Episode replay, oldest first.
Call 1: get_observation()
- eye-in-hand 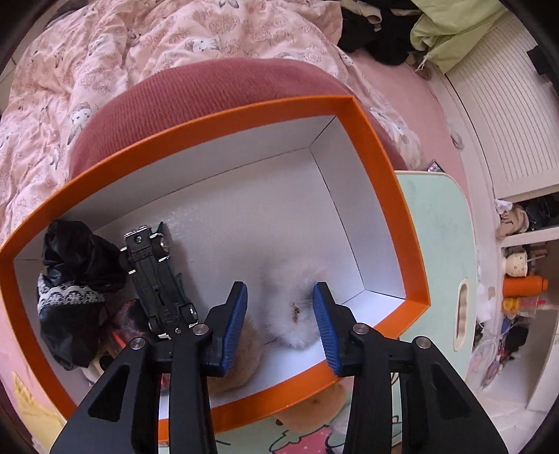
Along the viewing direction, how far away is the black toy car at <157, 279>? 0.104 metres
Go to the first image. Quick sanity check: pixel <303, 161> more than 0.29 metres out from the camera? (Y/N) N
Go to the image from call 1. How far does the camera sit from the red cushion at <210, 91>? 0.133 metres
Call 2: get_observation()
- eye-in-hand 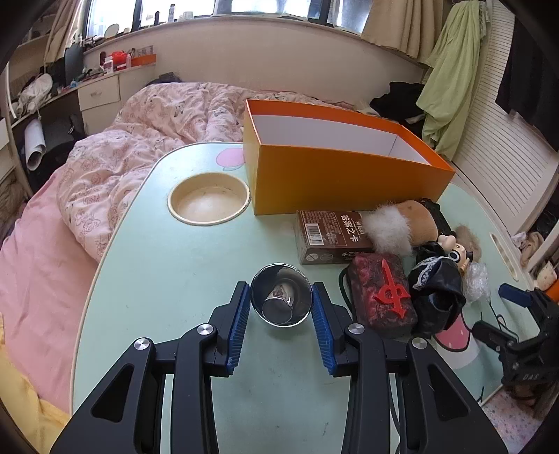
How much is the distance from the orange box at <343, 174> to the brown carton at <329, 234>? 0.050 metres
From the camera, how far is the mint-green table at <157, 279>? 0.130 metres
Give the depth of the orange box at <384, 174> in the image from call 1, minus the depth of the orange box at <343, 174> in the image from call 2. -0.063 metres
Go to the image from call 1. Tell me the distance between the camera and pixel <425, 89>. 0.576 metres
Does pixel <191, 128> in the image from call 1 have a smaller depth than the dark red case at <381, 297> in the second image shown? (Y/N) Y
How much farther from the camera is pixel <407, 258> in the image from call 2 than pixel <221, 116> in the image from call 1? 0.097 metres
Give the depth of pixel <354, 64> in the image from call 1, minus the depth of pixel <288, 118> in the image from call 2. 0.165 metres
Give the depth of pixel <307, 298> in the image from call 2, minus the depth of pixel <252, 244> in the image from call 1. -0.030 metres
